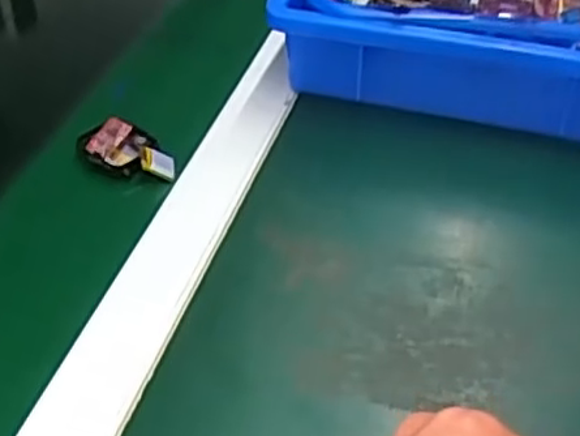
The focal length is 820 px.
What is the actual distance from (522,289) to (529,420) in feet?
0.258

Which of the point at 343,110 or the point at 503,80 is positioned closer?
the point at 503,80

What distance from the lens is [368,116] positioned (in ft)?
1.724

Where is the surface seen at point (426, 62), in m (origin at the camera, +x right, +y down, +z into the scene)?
(0.080, -0.091, 0.480)

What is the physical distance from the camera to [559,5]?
1.607 feet

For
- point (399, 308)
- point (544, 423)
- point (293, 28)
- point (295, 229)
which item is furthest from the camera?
point (293, 28)

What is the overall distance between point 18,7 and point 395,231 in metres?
2.346

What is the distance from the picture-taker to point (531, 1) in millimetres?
481

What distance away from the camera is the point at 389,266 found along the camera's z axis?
1.396 feet

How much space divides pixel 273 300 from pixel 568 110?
0.213 m

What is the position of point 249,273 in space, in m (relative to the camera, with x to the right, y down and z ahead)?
(-0.020, 0.028, 0.414)

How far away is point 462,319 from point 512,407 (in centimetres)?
5.2

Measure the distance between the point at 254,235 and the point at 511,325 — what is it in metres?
0.139

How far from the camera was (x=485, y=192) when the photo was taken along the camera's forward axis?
1.569ft

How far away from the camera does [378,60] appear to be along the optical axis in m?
0.490

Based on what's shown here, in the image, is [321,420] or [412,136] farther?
[412,136]

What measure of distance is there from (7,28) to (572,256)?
2469 millimetres

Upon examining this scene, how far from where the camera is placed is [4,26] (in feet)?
8.470

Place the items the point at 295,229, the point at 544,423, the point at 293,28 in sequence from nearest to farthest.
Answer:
1. the point at 544,423
2. the point at 295,229
3. the point at 293,28

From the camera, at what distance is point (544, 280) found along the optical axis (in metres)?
0.417

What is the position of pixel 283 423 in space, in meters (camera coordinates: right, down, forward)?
(-0.003, 0.088, 0.351)

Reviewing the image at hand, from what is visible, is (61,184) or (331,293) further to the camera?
(61,184)

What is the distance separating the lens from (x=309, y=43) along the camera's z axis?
496 millimetres
